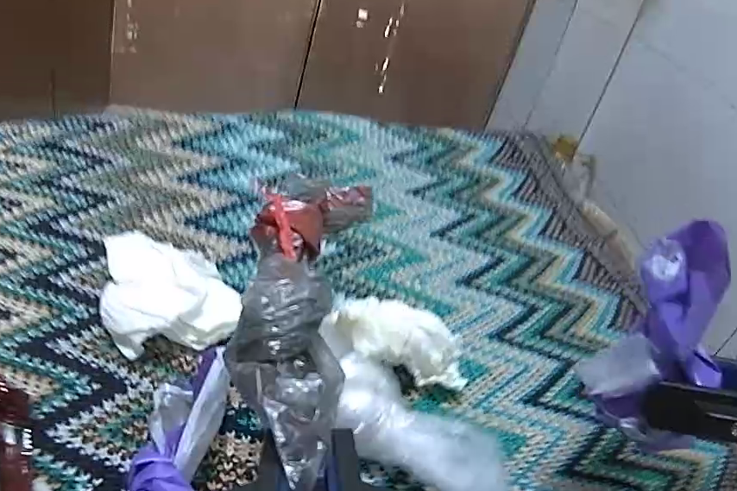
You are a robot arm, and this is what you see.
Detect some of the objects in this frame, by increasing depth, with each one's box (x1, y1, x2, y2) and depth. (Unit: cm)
- crumpled white tissue: [323, 298, 466, 391]; 22.2 cm
- crumpled white tissue: [100, 231, 241, 360]; 23.0 cm

